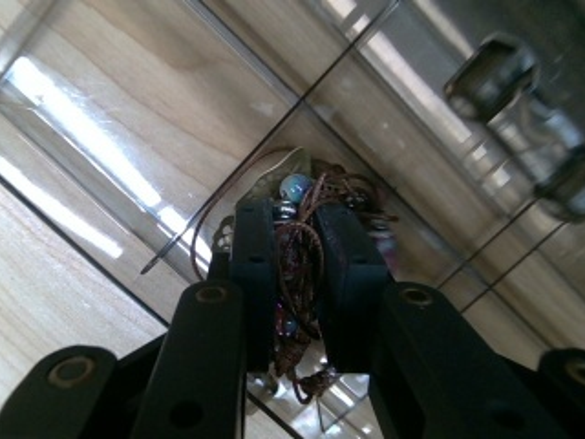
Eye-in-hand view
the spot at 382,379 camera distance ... 7.3 cm.
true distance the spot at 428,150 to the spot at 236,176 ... 6.0 cm.
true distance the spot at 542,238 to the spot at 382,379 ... 9.0 cm.
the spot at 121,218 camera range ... 12.4 cm.
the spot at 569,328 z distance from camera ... 13.9 cm.
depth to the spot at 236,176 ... 12.4 cm.
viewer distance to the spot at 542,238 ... 13.3 cm.
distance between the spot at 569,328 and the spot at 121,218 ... 15.2 cm.
